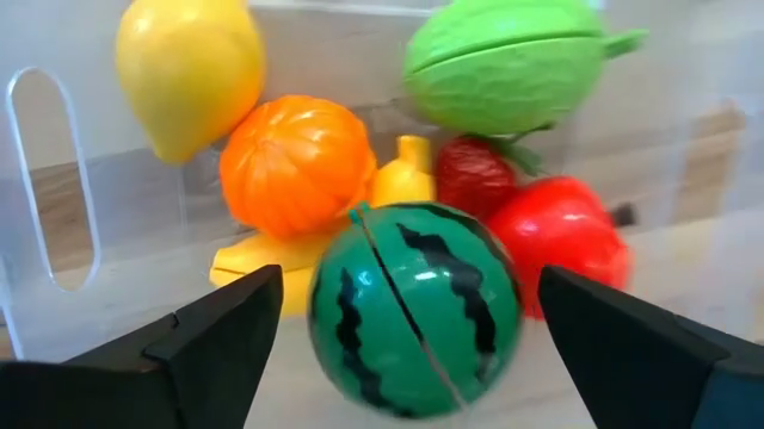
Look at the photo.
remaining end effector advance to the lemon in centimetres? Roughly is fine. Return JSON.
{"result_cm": 3}
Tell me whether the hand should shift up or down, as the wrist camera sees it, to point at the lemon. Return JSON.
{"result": "up"}
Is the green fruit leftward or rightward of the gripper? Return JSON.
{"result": "right"}
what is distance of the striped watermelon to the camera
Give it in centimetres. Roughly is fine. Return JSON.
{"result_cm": 9}
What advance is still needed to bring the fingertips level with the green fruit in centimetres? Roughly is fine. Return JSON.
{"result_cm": 3}
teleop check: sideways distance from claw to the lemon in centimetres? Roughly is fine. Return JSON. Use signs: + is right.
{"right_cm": -7}
